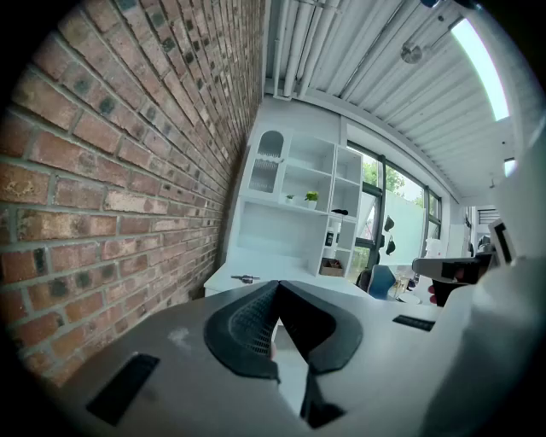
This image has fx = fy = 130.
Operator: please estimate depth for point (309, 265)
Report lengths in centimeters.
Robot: ~111.5 cm
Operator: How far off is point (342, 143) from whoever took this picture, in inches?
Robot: ~52.8 in
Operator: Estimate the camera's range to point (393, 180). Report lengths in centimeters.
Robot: ~184.0 cm
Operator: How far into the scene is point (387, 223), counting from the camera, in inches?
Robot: ~69.3 in
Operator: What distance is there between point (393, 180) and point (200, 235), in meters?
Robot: ~2.959 m
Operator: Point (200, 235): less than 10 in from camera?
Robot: no
